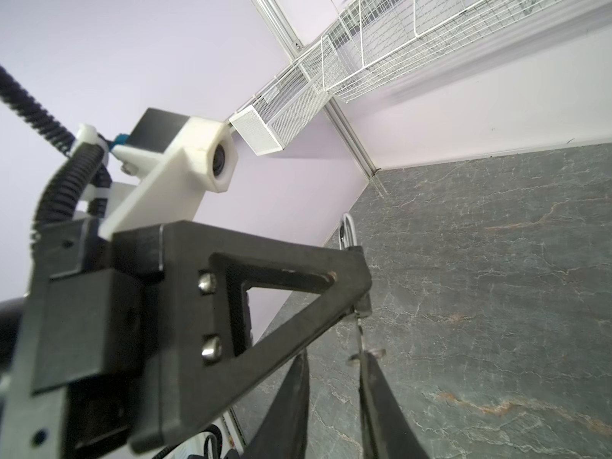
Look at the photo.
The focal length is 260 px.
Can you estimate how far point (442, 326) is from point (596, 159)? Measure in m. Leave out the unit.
0.360
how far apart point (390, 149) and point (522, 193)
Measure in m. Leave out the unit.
0.398
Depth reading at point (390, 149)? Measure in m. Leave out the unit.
0.758
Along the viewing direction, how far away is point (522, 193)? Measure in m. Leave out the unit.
0.420
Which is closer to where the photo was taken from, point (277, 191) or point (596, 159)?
point (596, 159)
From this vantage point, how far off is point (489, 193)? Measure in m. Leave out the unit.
0.469
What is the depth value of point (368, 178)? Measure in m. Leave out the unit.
0.879
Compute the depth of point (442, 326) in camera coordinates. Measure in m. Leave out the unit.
0.376
